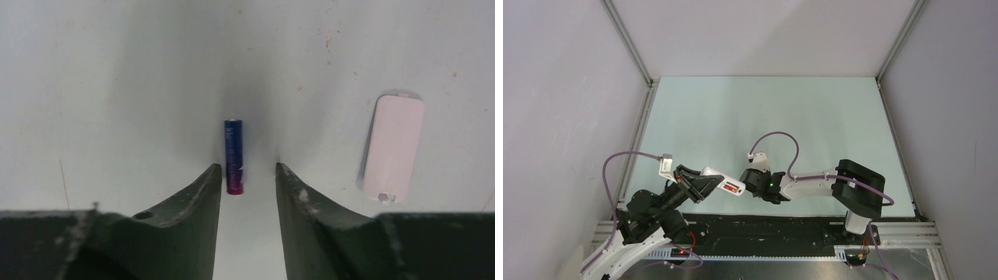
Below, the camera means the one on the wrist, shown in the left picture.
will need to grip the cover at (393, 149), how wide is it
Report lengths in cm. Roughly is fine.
3 cm.
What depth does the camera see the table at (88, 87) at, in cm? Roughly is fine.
14 cm.
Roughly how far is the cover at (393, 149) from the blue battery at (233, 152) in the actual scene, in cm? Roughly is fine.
9 cm.
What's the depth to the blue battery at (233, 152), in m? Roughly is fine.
0.15 m.
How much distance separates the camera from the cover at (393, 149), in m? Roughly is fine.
0.15 m.
